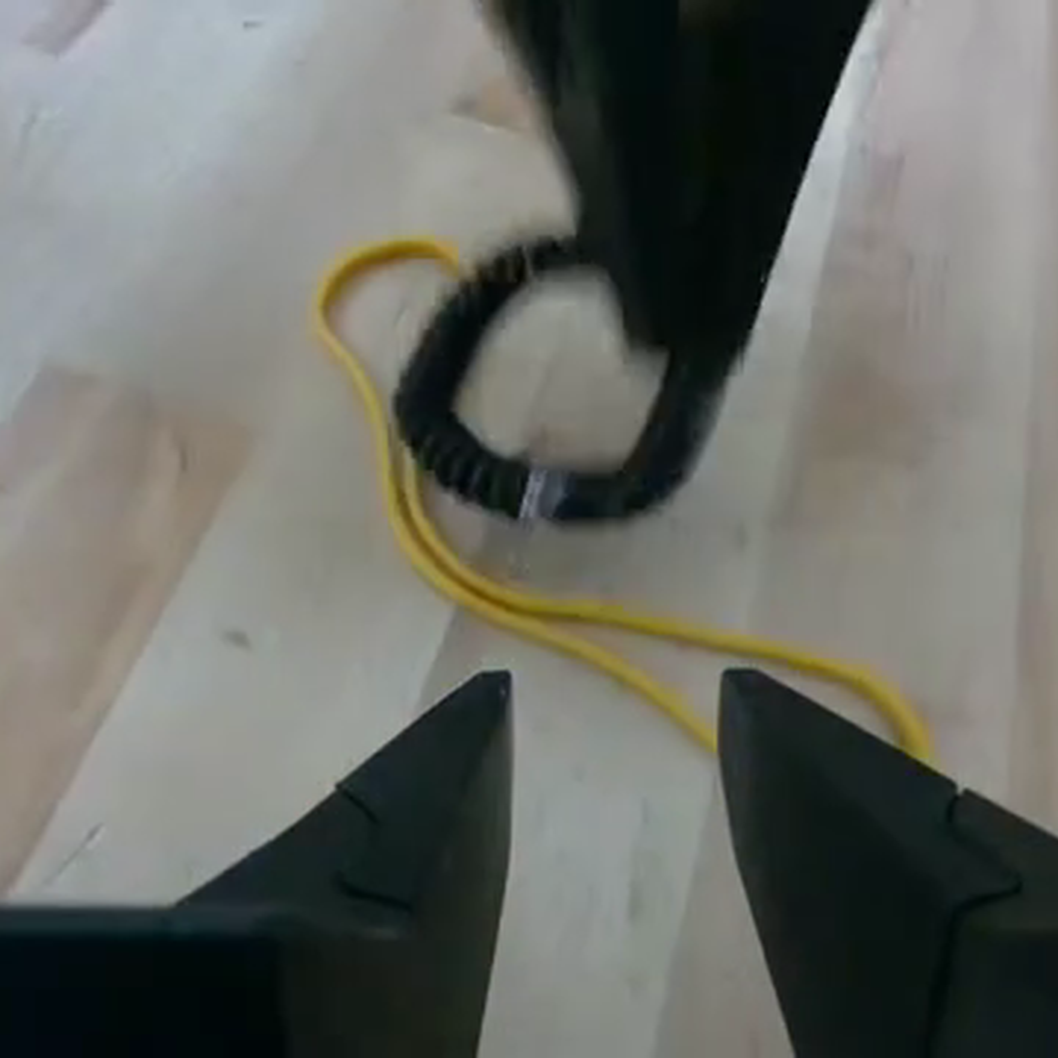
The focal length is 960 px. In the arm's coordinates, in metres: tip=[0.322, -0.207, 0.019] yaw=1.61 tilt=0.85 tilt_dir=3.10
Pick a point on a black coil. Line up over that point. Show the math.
Black coil: at (551, 495)
Spot straight below the gripper: (592, 767)
Error right in the image ≈ -0.005 m
Error up in the image ≈ 0.042 m
Image right, in the arm's axes = (cos(yaw), sin(yaw)) = (cos(1.61), sin(1.61)) = (-0.039, 0.999)
Image up, in the arm's axes = (-sin(yaw), cos(yaw)) = (-0.999, -0.039)
Move = error right × image right + error up × image up = -0.005 × (-0.039, 0.999) + 0.042 × (-0.999, -0.039) = (-0.042, -0.007) m
New position = tip + move = (0.322, -0.207) + (-0.042, -0.007) = (0.280, -0.214) m
Length of the move = √((-0.042)² + (-0.007)²) = 0.043 m
Lined up to begin with (within 0.02 m)? 0.043 ≥ 0.02, so no
